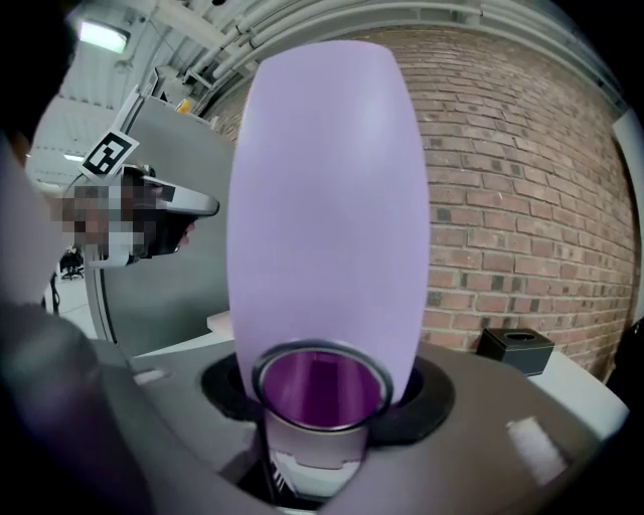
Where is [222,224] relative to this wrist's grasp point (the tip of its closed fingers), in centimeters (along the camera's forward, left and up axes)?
(47.5, 42.8, 18.3)

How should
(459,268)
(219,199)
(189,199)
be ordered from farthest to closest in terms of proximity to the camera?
1. (219,199)
2. (459,268)
3. (189,199)

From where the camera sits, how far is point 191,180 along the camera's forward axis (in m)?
0.423

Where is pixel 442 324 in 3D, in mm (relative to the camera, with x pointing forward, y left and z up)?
(350, -347, -204)

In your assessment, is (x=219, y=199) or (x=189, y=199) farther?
(x=219, y=199)

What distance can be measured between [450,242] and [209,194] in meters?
0.850

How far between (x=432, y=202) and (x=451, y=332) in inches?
15.15

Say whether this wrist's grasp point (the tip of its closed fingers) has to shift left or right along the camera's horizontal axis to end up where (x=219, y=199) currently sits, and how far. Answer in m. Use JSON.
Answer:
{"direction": "left", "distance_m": 0.430}

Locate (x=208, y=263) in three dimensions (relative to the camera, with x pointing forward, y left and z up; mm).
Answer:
(538, 472, -35)

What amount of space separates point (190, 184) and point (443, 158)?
2.814 feet

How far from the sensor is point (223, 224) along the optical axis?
58.5cm

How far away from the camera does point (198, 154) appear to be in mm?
418

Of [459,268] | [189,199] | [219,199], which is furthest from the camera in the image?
[219,199]

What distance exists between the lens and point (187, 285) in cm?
45.8

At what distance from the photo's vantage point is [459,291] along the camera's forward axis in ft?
1.095

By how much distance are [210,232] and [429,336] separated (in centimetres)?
86.0

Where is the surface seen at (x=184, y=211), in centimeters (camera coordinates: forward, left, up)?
(14.4, 17.0, 5.3)

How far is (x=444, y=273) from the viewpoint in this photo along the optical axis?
354 millimetres

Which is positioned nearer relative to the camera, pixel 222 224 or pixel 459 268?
pixel 459 268

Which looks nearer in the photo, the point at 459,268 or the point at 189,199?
the point at 189,199

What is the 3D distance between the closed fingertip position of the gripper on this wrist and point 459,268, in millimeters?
449

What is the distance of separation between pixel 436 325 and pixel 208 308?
843mm

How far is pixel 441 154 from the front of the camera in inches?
13.44

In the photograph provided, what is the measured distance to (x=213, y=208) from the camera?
6.91 inches

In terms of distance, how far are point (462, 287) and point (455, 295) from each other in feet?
0.100

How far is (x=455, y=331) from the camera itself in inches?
13.05
